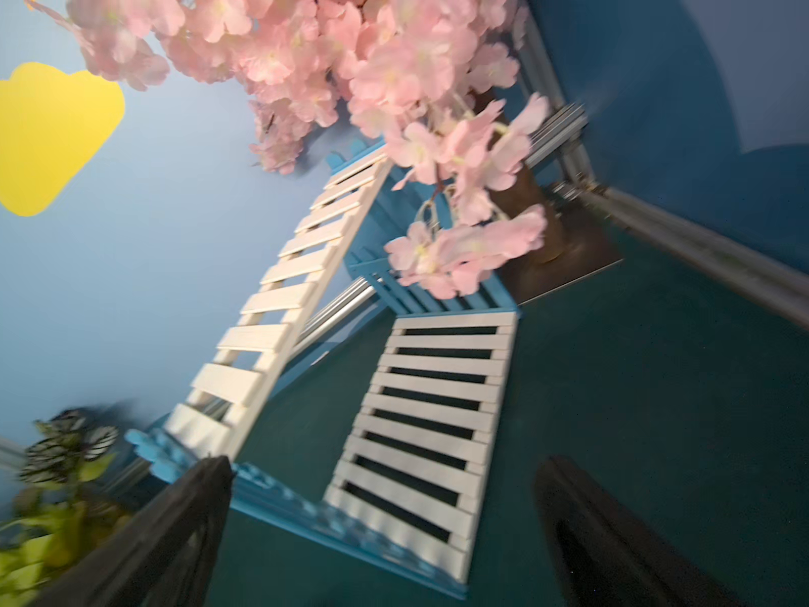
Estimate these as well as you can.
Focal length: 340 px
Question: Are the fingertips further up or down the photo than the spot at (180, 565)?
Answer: up

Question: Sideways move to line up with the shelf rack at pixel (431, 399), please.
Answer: 0.073 metres right

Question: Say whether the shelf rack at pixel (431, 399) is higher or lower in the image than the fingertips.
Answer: higher

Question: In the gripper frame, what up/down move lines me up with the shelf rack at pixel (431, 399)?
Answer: 0.243 metres down

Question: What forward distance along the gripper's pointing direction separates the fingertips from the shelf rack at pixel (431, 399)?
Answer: 0.285 metres

